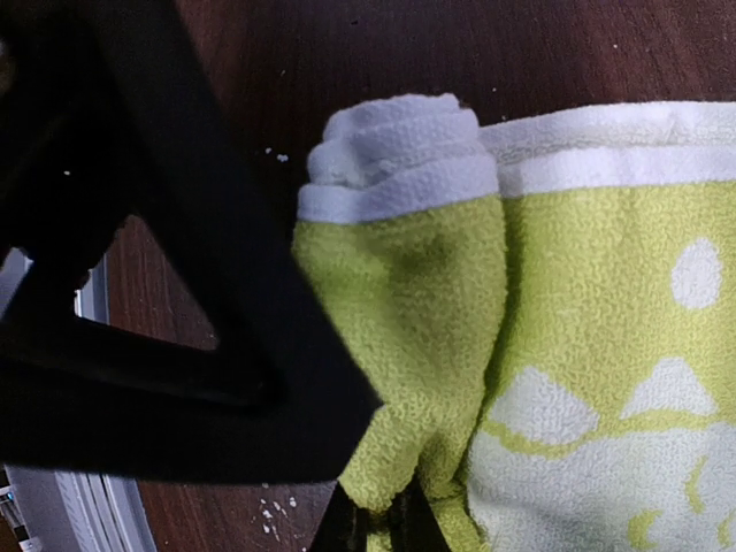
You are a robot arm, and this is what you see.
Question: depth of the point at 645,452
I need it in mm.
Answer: The distance between the lens and the point at 645,452 is 63 mm.

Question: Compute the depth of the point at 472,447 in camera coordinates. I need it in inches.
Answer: The depth of the point at 472,447 is 3.1 in.

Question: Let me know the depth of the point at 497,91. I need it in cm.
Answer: Seen from the camera, the point at 497,91 lies at a depth of 9.0 cm.

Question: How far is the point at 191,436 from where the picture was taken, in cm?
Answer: The camera is separated from the point at 191,436 by 3.8 cm.

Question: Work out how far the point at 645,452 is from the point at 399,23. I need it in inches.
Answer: The 3D distance between the point at 645,452 and the point at 399,23 comes to 5.1 in.

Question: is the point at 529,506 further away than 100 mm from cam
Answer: No.

